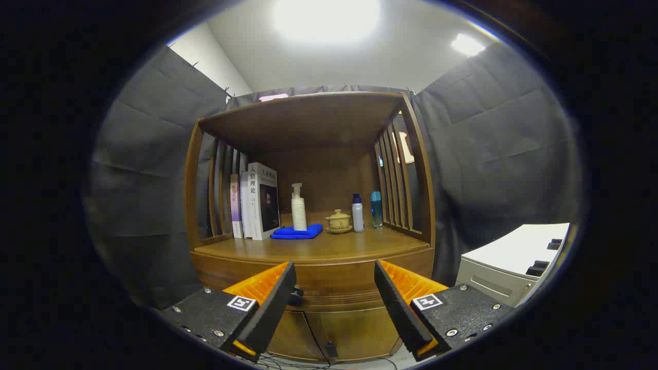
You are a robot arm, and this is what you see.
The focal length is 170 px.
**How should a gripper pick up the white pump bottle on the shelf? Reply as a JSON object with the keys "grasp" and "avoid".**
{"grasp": "close gently around the sides of the bottle's body and keep it upright", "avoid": "pressing down on the pump head"}

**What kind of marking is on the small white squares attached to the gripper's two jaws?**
black symbols

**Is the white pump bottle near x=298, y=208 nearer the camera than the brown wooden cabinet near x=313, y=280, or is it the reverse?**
The brown wooden cabinet.

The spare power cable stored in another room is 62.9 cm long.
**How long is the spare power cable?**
The spare power cable is 62.9 cm long.

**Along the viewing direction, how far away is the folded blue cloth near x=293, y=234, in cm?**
Approximately 47.9 centimeters.

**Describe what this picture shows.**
A two-jawed gripper faces a brown wooden cabinet whose shelf holds upright books, a few bottles, a blue cloth and a small lidded cup, with dark curtains on both sides.

